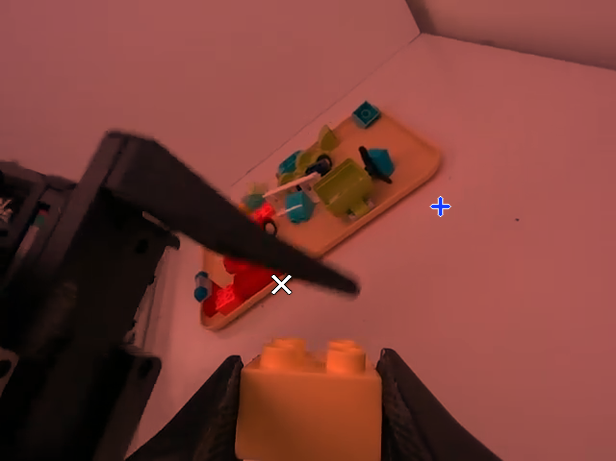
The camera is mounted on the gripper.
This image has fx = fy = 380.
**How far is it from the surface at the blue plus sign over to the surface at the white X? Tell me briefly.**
Best guess: 21.2 centimetres.

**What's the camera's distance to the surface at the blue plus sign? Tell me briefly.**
About 40.1 centimetres from the camera.

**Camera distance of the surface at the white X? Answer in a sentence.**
It's 47.7 centimetres away.

